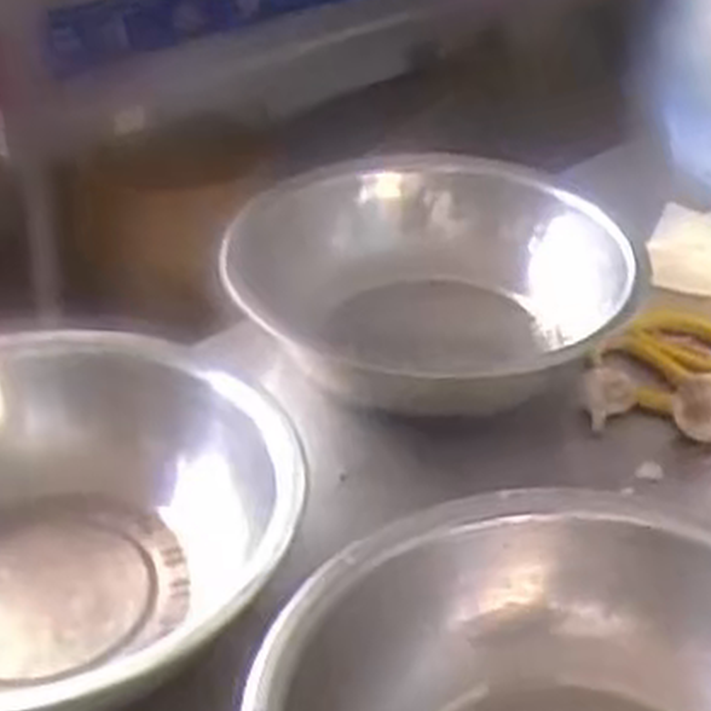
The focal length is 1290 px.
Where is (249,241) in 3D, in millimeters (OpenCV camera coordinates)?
(-71, -77, 878)

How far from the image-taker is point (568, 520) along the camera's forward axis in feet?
2.167

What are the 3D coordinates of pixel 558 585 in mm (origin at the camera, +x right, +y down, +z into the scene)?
(101, 114, 645)

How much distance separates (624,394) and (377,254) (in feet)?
0.691

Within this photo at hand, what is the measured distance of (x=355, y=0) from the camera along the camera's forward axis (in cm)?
204.6

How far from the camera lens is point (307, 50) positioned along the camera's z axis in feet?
6.942

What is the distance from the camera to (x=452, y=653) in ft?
2.101

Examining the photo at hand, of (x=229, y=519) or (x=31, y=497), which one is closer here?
(x=229, y=519)

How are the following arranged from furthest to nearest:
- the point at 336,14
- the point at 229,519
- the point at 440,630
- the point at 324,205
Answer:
the point at 336,14 > the point at 324,205 > the point at 229,519 > the point at 440,630

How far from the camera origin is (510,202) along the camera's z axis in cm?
95.4

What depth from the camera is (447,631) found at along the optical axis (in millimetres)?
634

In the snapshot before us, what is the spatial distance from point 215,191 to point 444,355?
4.671 ft

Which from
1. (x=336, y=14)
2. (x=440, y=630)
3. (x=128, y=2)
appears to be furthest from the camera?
(x=336, y=14)

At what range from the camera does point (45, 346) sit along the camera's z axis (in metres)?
0.772

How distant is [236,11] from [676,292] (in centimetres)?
107.6

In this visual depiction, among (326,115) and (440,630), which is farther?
(326,115)

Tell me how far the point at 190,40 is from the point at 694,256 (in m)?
1.081

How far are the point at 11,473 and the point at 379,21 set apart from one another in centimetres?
161.0

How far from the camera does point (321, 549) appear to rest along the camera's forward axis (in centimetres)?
79.1

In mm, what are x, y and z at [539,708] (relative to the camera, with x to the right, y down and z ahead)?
(91, 173, 644)

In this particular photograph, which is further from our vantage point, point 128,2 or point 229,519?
point 128,2

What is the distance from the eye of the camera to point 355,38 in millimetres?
2206
